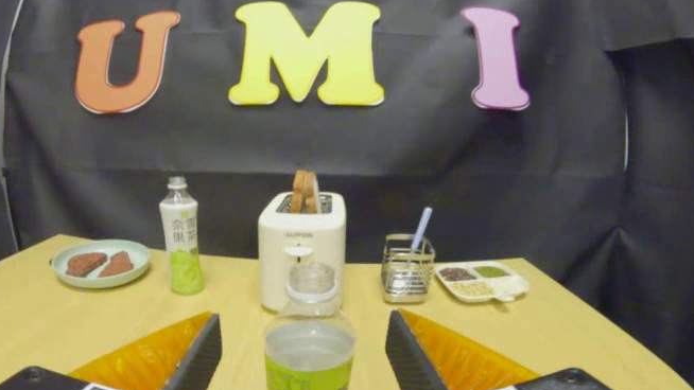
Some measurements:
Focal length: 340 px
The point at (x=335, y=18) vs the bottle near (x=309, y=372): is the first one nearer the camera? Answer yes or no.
No.

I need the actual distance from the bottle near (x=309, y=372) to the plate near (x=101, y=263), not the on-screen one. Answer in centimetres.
Somewhere around 56.4 cm.

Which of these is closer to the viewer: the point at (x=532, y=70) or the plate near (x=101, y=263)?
Should be the plate near (x=101, y=263).

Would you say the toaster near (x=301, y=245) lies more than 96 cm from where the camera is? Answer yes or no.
No.

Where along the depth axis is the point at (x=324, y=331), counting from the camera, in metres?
I'd estimate 0.194 m.

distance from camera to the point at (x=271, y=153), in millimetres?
Close to 713 mm.

